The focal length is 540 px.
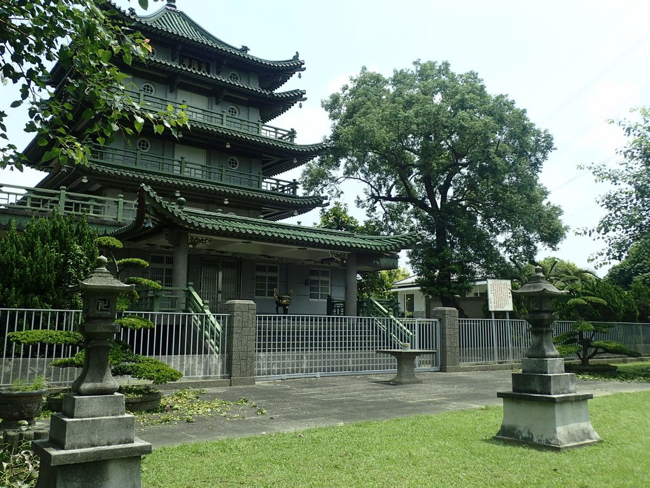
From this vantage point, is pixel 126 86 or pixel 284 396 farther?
pixel 284 396

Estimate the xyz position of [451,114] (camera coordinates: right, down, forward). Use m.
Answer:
(6.03, -6.15, 25.59)

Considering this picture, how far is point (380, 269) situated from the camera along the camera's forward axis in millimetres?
22922

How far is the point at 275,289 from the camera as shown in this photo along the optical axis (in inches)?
824

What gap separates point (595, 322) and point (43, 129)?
809 inches

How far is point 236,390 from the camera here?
37.5 feet

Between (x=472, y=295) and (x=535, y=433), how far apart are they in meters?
30.2

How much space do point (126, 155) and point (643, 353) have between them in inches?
911

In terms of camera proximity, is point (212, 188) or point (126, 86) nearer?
point (126, 86)

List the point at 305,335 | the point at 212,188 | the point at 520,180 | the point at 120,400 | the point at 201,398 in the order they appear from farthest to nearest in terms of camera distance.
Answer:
the point at 520,180
the point at 212,188
the point at 305,335
the point at 201,398
the point at 120,400

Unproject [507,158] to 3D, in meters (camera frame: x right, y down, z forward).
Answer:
(8.69, -4.06, 25.58)

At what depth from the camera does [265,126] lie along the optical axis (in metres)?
24.6

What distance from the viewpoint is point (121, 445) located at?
4.04 meters

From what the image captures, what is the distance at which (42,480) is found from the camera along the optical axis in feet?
12.9

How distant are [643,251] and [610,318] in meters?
9.84

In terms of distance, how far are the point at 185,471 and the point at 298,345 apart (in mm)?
8684

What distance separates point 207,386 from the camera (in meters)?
11.6

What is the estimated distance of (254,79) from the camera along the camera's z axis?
1046 inches

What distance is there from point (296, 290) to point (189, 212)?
7.55 meters

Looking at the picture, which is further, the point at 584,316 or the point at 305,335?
the point at 584,316

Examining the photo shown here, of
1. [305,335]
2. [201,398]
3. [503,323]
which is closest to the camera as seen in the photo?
[201,398]

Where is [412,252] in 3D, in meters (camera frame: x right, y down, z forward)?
(4.36, 0.43, 26.84)

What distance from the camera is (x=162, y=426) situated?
757 centimetres
